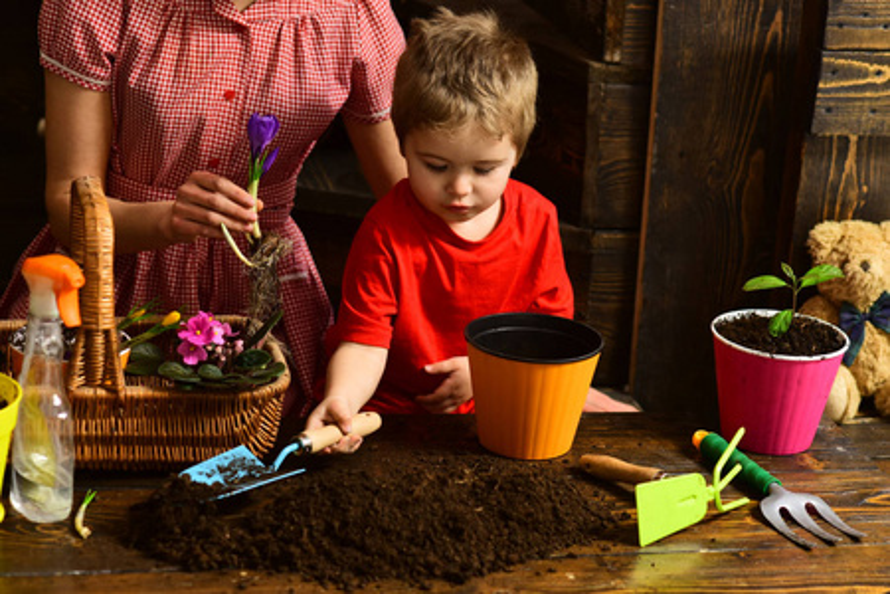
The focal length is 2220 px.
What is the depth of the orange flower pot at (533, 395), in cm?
217.7
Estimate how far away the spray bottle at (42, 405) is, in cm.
204.2
